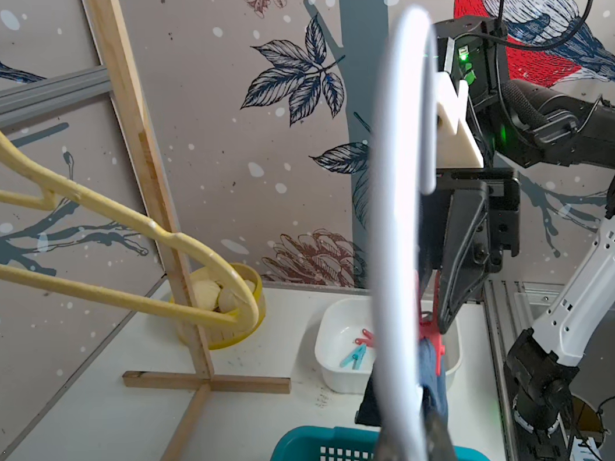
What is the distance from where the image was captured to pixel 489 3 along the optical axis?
0.58 m

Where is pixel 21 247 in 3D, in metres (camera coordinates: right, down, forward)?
(-0.432, 0.022, 0.747)

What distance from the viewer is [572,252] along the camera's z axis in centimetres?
75.0

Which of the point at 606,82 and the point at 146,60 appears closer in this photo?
the point at 606,82

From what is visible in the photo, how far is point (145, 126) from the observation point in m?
0.49

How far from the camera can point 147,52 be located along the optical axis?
2.626ft

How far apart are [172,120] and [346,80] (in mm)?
363

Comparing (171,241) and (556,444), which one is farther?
(556,444)

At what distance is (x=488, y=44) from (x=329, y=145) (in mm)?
521

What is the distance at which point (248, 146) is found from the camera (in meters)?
0.84

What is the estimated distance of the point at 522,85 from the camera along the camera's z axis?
1.058ft

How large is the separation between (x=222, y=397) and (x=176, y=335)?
0.601 ft

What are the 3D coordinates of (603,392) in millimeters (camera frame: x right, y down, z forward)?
(493, 258, 575)

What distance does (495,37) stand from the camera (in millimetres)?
272

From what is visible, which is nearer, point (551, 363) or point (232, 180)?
point (551, 363)

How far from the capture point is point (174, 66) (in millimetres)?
799

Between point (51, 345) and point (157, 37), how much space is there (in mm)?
529

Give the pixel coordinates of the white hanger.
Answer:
(394, 233)
